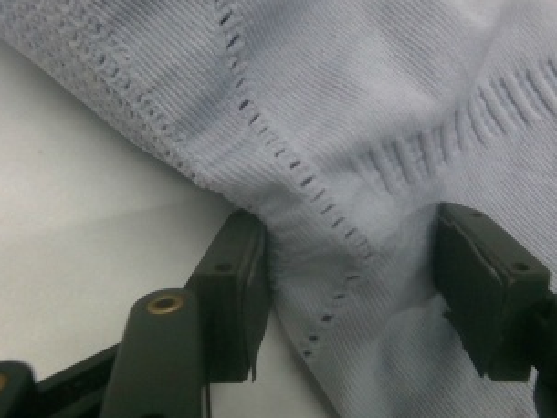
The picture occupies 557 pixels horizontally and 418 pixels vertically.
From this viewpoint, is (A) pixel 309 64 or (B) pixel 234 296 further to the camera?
(A) pixel 309 64

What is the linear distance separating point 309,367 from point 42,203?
72 mm

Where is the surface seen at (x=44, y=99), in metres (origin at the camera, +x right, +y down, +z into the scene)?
(-0.058, -0.027, 0.104)

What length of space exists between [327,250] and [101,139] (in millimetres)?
65

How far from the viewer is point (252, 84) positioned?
0.289ft

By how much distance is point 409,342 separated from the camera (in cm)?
9.0

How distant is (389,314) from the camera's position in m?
0.09

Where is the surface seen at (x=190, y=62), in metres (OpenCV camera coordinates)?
(-0.018, -0.030, 0.084)

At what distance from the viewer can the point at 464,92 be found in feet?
0.33

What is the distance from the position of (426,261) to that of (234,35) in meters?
0.07

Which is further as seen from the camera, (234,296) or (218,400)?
(218,400)

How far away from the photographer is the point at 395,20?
0.315 ft

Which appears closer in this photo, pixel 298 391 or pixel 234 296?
pixel 234 296

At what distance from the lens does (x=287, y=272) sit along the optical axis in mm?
89

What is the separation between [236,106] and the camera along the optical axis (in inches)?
3.44

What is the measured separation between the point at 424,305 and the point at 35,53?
10.4 centimetres

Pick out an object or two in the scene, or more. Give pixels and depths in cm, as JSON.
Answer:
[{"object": "garment", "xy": [367, 130], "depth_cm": 8.7}]

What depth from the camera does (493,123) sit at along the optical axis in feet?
0.34
